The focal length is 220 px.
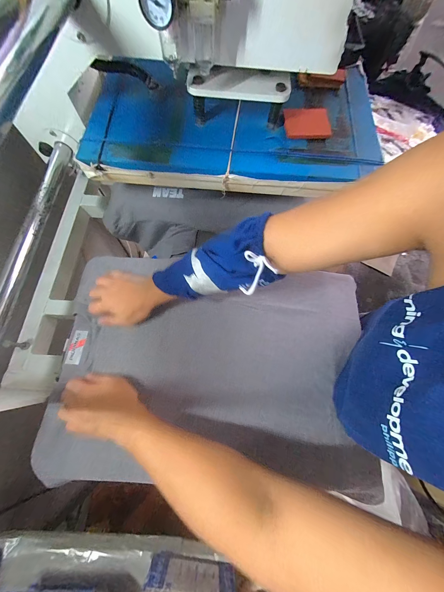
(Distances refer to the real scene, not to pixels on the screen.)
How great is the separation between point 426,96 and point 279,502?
6.532 feet

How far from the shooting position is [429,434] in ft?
0.632

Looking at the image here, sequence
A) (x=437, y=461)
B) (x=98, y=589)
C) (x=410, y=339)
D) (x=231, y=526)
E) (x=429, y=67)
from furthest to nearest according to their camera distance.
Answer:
(x=429, y=67), (x=98, y=589), (x=410, y=339), (x=231, y=526), (x=437, y=461)

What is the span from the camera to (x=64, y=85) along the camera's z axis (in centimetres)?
40.8

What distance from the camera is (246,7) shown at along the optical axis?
0.976 feet

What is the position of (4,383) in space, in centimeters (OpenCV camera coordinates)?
(-49.3, 19.9, 49.0)

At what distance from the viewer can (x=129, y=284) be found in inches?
16.09

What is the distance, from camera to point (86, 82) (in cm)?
45.2

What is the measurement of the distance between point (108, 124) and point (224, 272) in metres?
0.410

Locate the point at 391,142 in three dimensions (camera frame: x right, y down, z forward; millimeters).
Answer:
(902, -816, 1145)

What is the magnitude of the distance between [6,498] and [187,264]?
662 mm

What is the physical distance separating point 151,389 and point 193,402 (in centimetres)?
8.1

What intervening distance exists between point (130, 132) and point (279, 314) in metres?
0.471

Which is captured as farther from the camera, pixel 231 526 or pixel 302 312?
pixel 302 312

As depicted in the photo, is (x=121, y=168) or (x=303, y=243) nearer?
(x=303, y=243)

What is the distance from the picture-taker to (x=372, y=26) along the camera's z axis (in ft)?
3.909

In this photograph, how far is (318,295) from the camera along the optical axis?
1.507 ft

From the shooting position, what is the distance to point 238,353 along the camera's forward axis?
0.423 meters

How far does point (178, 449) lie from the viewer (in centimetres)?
27.6

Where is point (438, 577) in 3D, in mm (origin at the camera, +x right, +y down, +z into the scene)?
(143, 186, 143)

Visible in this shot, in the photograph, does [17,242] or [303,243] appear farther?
[17,242]

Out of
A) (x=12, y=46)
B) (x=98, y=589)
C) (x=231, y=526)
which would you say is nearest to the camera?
(x=231, y=526)

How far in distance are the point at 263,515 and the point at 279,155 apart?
53.9cm
